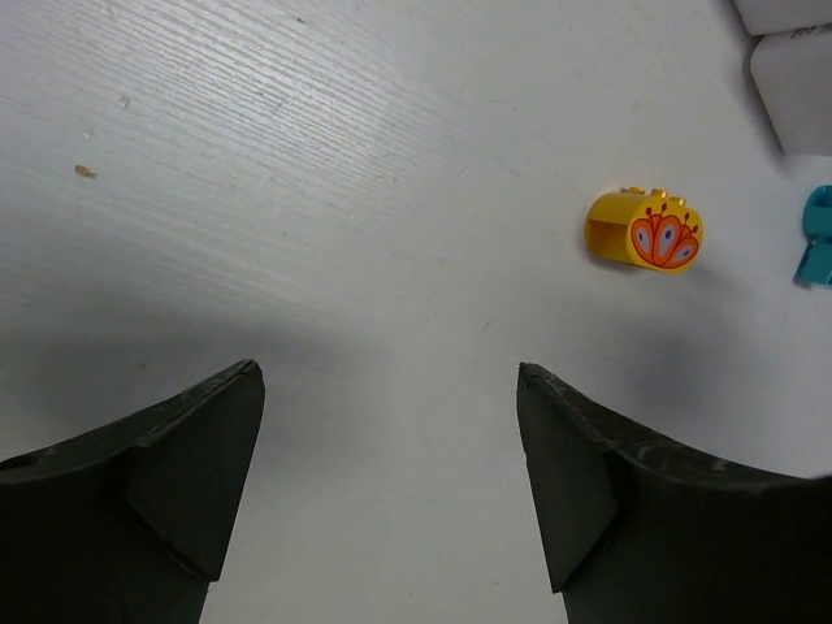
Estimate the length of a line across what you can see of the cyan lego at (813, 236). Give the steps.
Physical size ≈ 7.0 cm
Edge pixels: (813, 191), (813, 282)
Size in the image = 282 − 191 = 91 px
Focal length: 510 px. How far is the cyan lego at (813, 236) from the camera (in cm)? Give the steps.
Depth = focal length × physical size ÷ size in the image = 510 × 7.0 ÷ 91 = 39.2 cm
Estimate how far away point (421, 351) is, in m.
0.270
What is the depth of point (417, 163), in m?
0.240
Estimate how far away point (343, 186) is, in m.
0.228
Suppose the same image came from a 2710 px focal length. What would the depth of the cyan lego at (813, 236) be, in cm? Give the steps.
Depth = focal length × physical size ÷ size in the image = 2710 × 7.0 ÷ 91 = 208.5 cm
